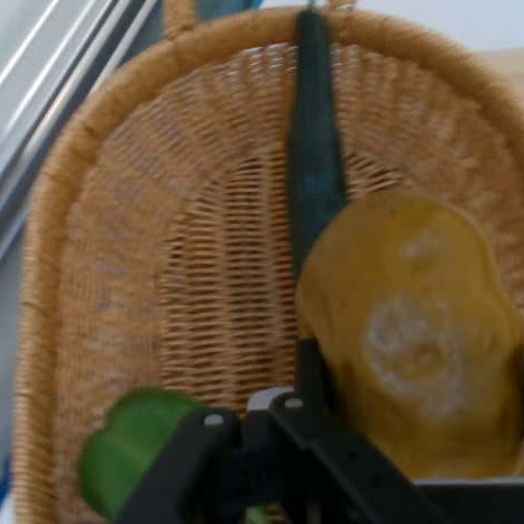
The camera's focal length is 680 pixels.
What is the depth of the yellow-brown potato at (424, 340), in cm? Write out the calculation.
Actual span: about 4.6 cm
Endpoints: (333, 377), (510, 306)
Span in pixels = sqrt((510 - 333)^2 + (377 - 306)^2) = 191 px
Distance = focal length * actual span / span in pixels = 680 * 4.6 / 191 = 16.4 cm
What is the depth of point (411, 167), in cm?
41.3
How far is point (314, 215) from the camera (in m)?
0.345
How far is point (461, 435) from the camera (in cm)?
14.9
